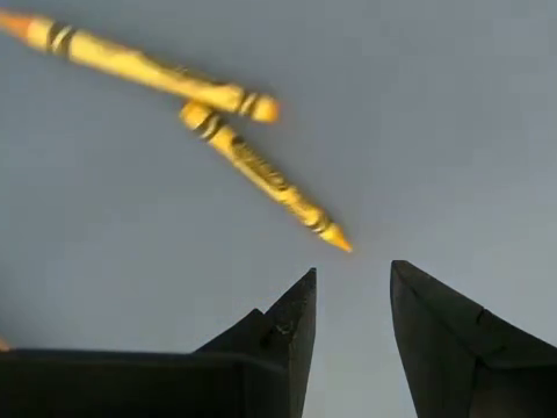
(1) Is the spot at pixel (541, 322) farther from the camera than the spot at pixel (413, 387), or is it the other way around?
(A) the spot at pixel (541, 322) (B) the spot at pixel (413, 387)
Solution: (A) the spot at pixel (541, 322)
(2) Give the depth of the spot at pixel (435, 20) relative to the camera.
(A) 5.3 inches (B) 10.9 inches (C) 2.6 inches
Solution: (A) 5.3 inches
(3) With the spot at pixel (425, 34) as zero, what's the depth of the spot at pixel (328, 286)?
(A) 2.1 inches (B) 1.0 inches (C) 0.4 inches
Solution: (A) 2.1 inches
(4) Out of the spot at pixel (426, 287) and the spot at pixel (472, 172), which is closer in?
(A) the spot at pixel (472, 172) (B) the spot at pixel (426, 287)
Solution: (B) the spot at pixel (426, 287)
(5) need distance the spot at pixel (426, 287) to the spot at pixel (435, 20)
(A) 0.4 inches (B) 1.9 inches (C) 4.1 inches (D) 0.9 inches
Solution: (C) 4.1 inches
